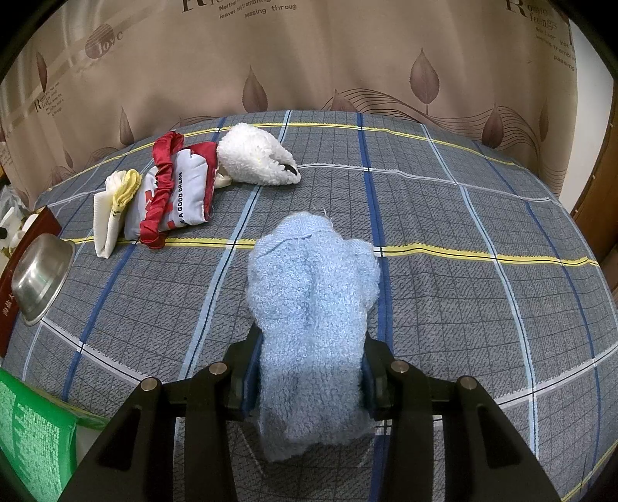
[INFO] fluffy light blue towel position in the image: 313,293
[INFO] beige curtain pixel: 309,58
